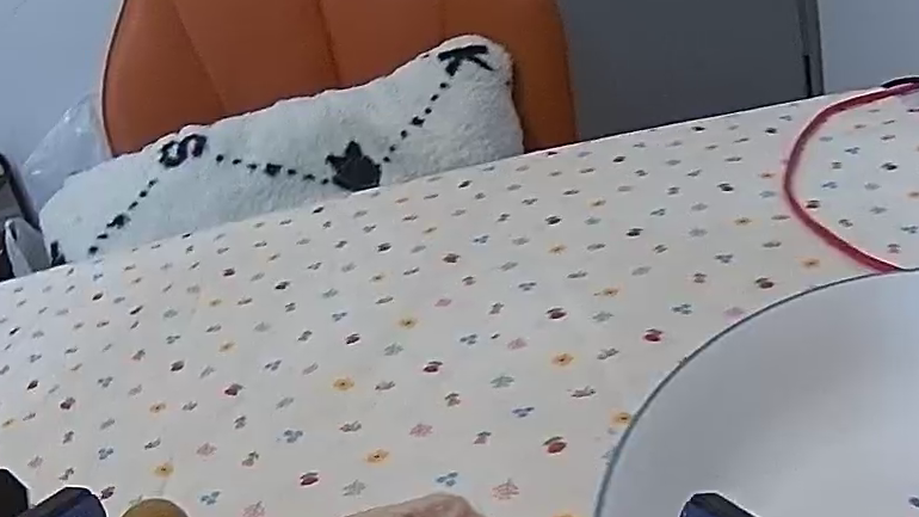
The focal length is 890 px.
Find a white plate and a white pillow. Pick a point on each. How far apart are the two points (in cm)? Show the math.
White plate: pixel (842, 414), depth ≈ 24.8 cm
White pillow: pixel (444, 108), depth ≈ 82.1 cm
Gap across the image ≈ 22.2 cm
Depth gap = 82.1 - 24.8 = 57.3 cm
Distance = √(gap across the image² + depth gap²) = √(22.2² + 57.3²) = 61.5 cm
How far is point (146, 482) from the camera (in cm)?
33.6
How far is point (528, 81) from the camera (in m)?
0.843
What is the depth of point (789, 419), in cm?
24.9
